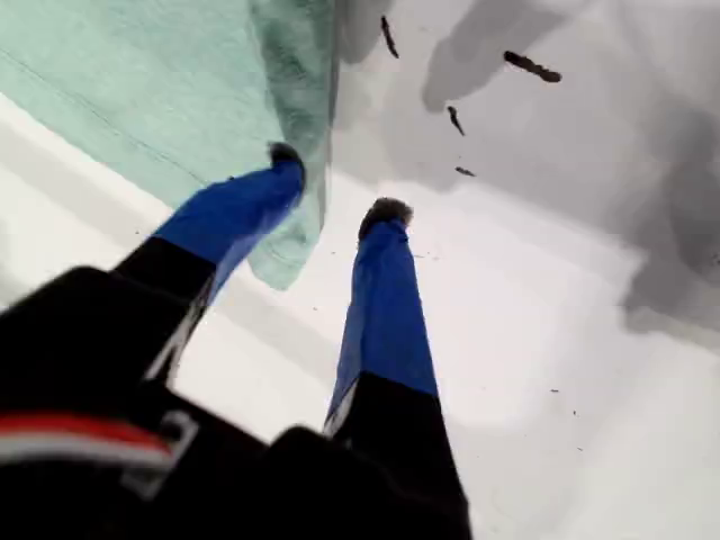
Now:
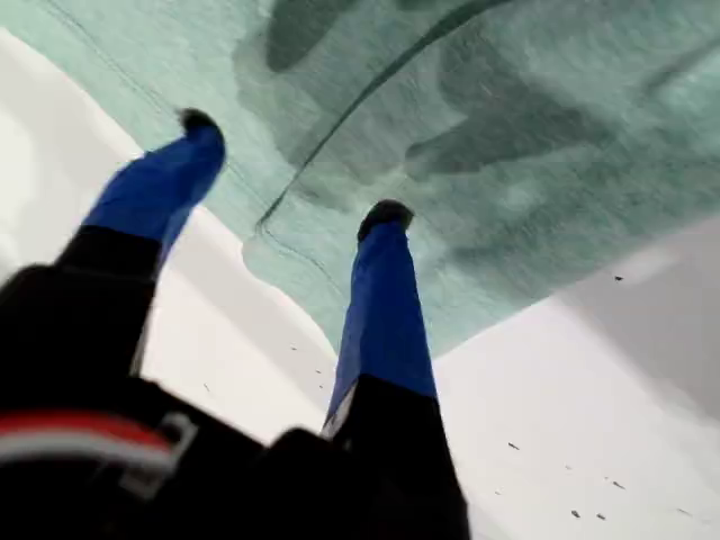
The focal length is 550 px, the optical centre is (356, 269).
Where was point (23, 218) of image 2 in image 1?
out of view
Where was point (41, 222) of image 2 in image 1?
out of view
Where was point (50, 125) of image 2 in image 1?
out of view
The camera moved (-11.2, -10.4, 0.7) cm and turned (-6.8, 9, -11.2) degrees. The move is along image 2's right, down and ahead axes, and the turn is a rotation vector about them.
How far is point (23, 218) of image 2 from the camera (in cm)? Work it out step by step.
In image 1: out of view, so can't triangulate
Estimated depth ≈ 31.8 cm
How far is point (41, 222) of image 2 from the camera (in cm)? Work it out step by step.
In image 1: out of view, so can't triangulate
Estimated depth ≈ 31.2 cm
